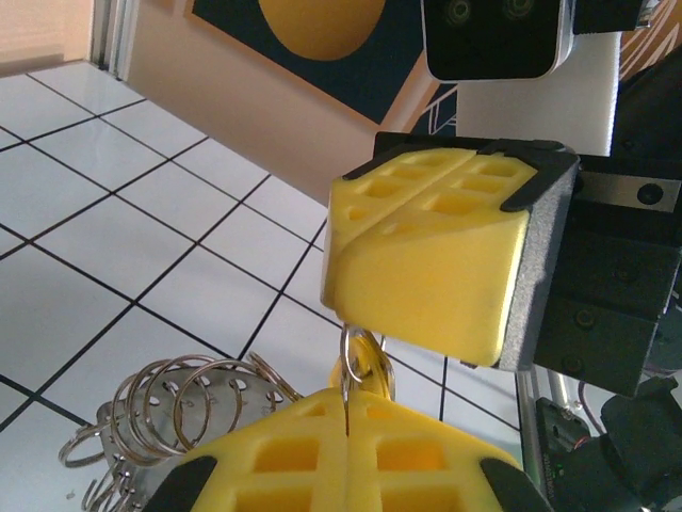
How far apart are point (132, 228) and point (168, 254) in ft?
0.14

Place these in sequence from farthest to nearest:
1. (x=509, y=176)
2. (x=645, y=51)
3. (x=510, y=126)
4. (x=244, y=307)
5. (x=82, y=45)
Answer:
1. (x=82, y=45)
2. (x=645, y=51)
3. (x=244, y=307)
4. (x=510, y=126)
5. (x=509, y=176)

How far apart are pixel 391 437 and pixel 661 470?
38.2cm

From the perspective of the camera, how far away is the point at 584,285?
127 mm

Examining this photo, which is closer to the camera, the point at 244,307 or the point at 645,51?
the point at 244,307

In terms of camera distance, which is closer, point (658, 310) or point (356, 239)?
point (356, 239)

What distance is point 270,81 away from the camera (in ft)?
2.00

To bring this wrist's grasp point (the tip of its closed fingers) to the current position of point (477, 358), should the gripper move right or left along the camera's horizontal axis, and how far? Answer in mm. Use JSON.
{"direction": "right", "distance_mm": 27}

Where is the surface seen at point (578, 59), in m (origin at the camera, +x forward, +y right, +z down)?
(0.129, 0.074, -0.061)

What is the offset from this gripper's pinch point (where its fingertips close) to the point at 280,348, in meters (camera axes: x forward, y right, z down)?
(0.296, -0.055, 0.049)

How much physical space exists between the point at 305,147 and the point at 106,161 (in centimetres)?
28.5

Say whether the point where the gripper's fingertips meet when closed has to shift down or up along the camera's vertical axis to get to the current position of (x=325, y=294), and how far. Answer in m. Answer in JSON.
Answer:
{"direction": "up", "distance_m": 0.027}

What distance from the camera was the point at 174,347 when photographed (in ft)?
1.12

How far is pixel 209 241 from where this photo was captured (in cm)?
44.5

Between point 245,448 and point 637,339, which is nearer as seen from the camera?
point 245,448

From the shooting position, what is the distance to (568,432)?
1.563 feet

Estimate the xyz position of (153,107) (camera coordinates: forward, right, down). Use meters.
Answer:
(0.576, -0.255, -0.208)

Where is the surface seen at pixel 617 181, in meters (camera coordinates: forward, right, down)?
(0.126, 0.084, -0.023)

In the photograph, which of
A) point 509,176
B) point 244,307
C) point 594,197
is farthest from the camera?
point 244,307

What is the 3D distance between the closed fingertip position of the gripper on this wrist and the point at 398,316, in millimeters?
27

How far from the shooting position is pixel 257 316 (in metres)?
0.41

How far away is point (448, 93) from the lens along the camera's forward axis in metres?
0.56

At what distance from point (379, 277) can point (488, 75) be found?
0.301 ft

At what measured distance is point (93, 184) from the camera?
1.397ft

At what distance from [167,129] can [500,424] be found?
0.54m

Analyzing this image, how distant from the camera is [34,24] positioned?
513 millimetres

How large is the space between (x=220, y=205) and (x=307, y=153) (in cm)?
20.7
